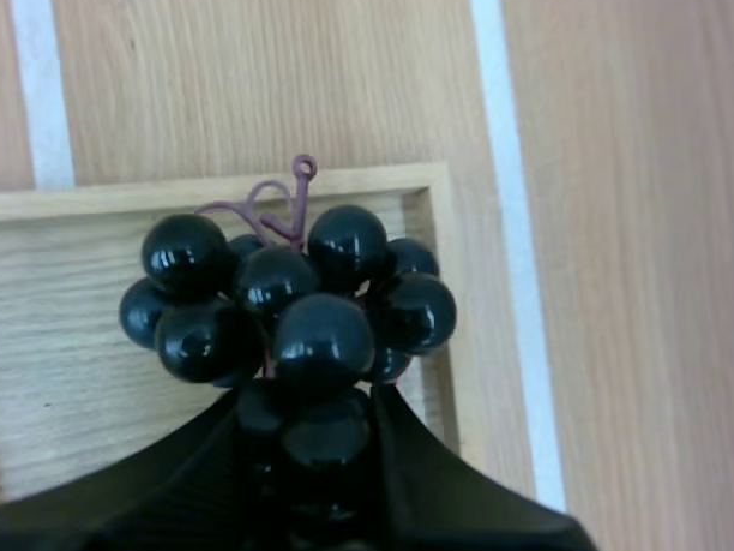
Q1. How far back from the lens is point (10, 261)? Reply in plain English.
A1. It's roughly 14.6 cm from the lens.

Q2. How far back from the lens is point (692, 189)? Reply in plain English.
A2. It's roughly 20.0 cm from the lens.

Q3. How far back from the lens is point (686, 127)? Reply in plain English.
A3. It's roughly 20.0 cm from the lens.

Q4. How far back from the lens is point (656, 23)? Reply in plain English.
A4. It's roughly 19.8 cm from the lens.

